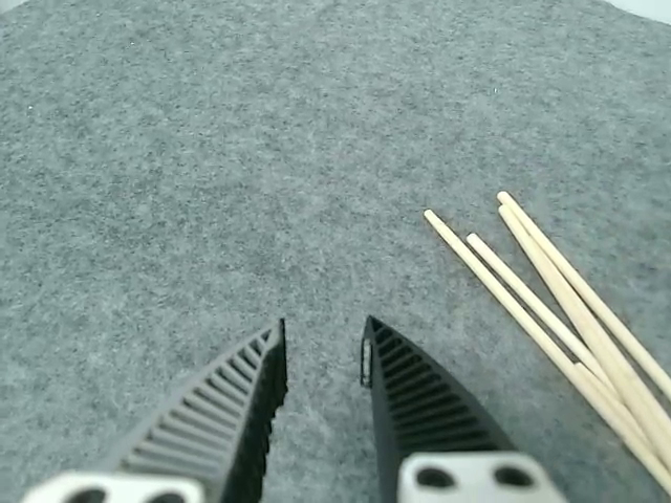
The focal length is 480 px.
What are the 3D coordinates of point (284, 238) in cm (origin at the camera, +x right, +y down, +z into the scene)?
(-1.8, -0.4, 20.4)

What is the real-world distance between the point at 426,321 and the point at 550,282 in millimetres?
51

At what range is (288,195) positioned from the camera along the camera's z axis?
21.4cm

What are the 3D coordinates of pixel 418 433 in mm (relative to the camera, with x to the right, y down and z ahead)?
(17, 33, 86)

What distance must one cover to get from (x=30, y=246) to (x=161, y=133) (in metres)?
0.08

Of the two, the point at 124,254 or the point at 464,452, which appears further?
the point at 124,254

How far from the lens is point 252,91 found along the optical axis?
0.801 feet

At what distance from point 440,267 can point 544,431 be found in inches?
2.76

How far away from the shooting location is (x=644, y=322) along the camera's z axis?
186 mm

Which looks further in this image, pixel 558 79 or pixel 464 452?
pixel 558 79

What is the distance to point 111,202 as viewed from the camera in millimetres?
210

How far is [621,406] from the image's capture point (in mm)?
164

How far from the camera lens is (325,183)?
0.714 ft

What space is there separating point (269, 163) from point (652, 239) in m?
0.17

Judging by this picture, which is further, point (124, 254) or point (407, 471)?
point (124, 254)

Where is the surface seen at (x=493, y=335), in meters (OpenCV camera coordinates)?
(0.064, 0.034, 0.185)

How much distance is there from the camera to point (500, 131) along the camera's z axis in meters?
0.23

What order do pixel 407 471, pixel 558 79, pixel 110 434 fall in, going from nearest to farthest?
pixel 407 471, pixel 110 434, pixel 558 79

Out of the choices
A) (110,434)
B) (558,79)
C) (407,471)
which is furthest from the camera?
(558,79)

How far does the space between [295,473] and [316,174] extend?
12.5cm

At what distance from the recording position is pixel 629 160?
0.22 meters

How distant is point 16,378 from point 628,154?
272 millimetres

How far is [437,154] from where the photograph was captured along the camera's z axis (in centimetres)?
22.5
